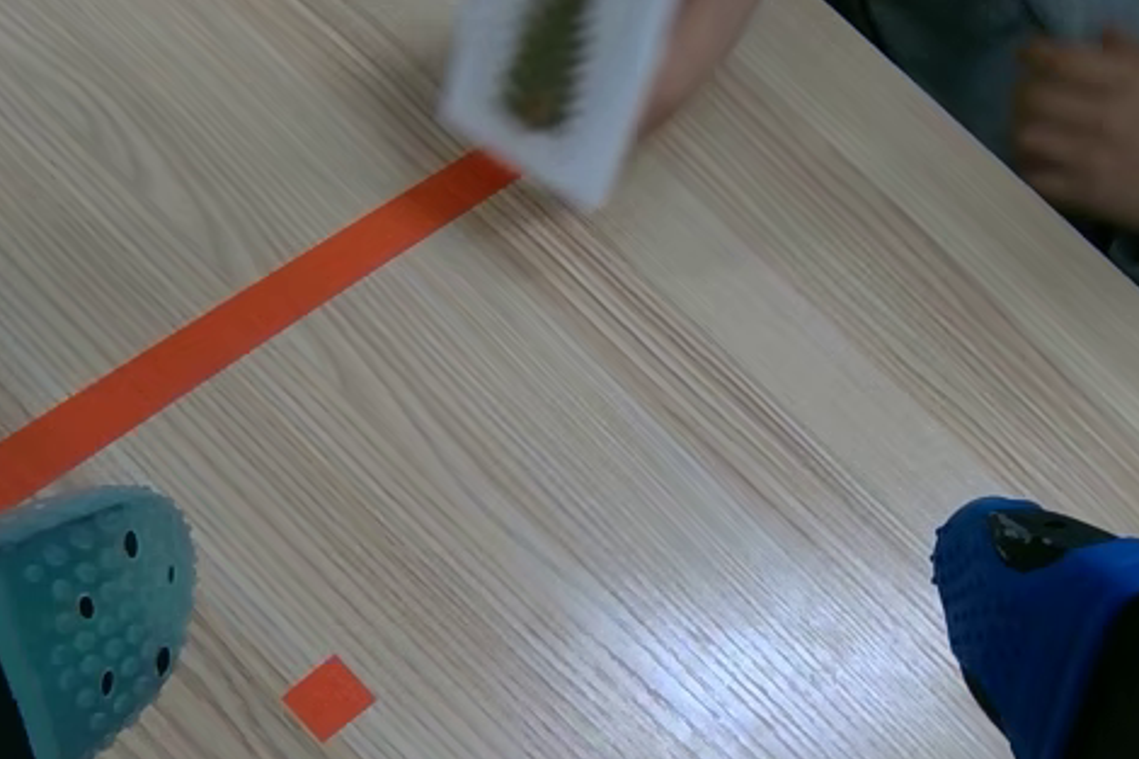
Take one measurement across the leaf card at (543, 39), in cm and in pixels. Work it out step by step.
Physical size ≈ 6.8 cm
Opposite edges: (458, 14), (651, 72)
Apparent size = √((651 − 458)² + (72 − 14)²) = 202 px
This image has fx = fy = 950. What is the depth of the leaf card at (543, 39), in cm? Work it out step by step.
Distance from the camera = focal length × physical size ÷ apparent size = 950 × 6.8 ÷ 202 = 32.0 cm
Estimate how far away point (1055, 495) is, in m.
0.400
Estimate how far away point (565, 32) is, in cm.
31.0
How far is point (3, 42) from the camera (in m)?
0.341
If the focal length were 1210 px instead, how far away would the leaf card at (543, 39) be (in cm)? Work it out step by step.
Distance from the camera = focal length × physical size ÷ apparent size = 1210 × 6.8 ÷ 202 = 40.7 cm
